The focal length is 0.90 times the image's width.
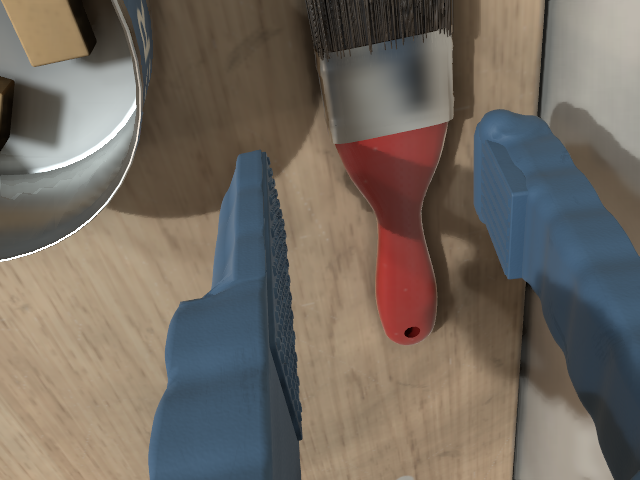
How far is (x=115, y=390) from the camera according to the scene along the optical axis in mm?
312

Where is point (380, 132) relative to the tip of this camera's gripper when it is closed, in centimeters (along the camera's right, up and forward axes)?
(3.9, 2.6, 2.7)

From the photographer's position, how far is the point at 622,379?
0.348 feet

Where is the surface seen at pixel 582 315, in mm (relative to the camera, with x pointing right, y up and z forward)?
(56, -16, 124)

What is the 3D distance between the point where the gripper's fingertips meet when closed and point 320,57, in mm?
52

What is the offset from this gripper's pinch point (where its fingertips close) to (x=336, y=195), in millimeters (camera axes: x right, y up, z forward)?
(22, 4, 60)

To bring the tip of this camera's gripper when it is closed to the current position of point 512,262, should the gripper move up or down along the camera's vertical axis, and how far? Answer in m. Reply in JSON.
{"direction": "down", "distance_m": 0.023}

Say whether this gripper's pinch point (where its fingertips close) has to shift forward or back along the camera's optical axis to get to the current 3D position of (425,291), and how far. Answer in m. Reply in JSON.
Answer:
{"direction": "forward", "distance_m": 0.083}

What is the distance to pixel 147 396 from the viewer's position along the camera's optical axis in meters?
0.319

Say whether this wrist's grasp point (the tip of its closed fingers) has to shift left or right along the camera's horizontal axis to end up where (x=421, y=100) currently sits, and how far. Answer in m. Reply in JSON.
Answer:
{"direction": "right", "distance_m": 0.054}

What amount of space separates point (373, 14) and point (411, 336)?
16.7cm

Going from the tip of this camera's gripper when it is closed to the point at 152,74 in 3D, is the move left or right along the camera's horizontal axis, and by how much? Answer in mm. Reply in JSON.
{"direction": "left", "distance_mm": 49}

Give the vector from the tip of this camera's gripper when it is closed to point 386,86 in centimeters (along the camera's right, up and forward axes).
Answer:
(4.0, 4.1, 1.6)

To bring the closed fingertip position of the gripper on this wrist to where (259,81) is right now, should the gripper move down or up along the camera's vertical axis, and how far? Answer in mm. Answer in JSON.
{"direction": "up", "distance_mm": 46}

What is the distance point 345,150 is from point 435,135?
0.037 metres

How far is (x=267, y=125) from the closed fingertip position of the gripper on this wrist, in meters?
0.047

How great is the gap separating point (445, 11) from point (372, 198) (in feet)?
0.265

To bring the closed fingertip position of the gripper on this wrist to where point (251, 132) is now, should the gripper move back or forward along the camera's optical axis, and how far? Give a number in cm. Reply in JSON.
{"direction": "forward", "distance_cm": 3.6}

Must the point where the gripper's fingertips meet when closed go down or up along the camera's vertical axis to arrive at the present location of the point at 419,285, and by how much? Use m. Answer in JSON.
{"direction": "down", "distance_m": 0.039}

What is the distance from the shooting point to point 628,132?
19.7 centimetres
